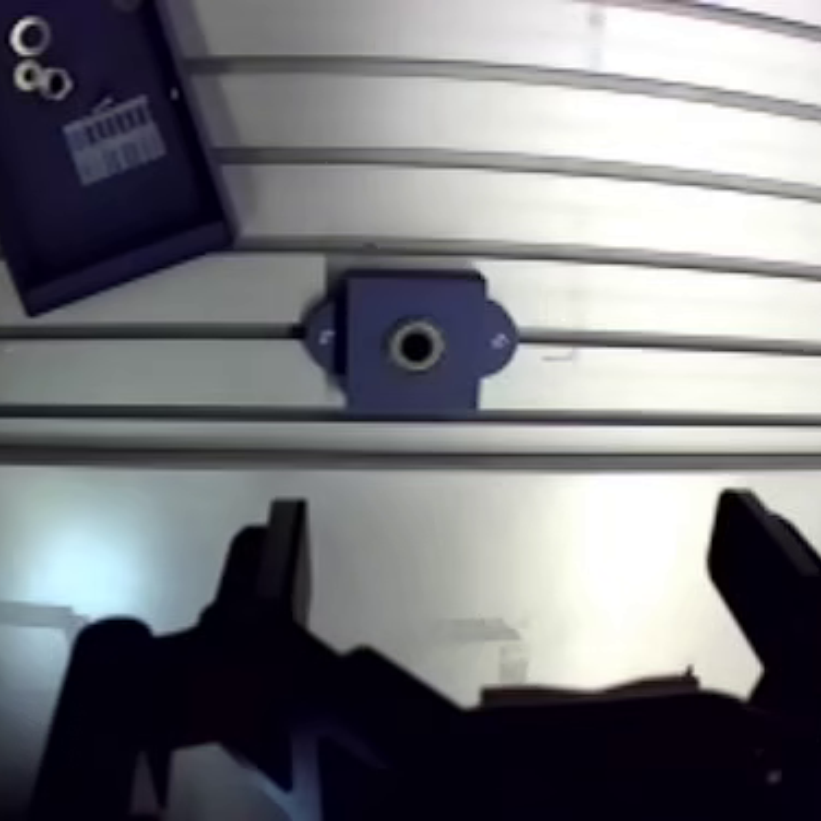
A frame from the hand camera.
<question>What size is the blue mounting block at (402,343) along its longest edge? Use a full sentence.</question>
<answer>The true length of the blue mounting block at (402,343), not its pixel size, is 11.9 cm.</answer>
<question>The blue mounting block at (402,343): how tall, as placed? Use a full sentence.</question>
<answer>The blue mounting block at (402,343) rises 2.4 cm from the table.</answer>
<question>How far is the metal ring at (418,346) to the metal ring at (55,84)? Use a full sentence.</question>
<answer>The Euclidean distance from the metal ring at (418,346) to the metal ring at (55,84) measures 24.8 cm.</answer>
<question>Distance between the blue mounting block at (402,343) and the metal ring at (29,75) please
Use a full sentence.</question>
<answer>Going straight from the blue mounting block at (402,343) to the metal ring at (29,75) covers 25.8 cm.</answer>
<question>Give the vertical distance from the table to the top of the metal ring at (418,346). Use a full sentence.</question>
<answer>Measured up from the table, the highest point of the metal ring at (418,346) is at 2.4 cm.</answer>
